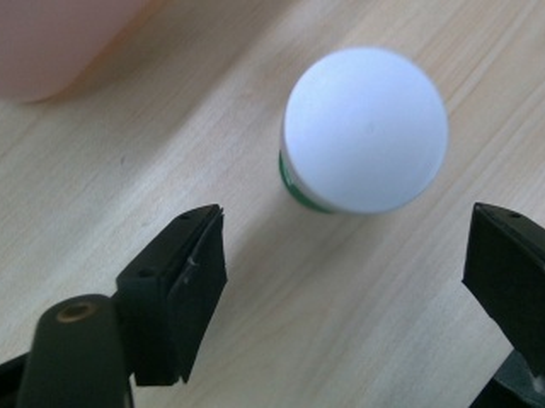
[request] Can I get the width of the small bottle at (x=363, y=130)?
[reply] 4.0cm.
[request] How distant is the pink box at (x=26, y=43) from the small bottle at (x=363, y=130)?
[reply] 9.3cm.
[request] Looking at this photo, what's the depth of the small bottle at (x=363, y=130)?
[reply] 8.6cm.
[request] Report the depth value at the pink box at (x=26, y=43).
[reply] 9.9cm.
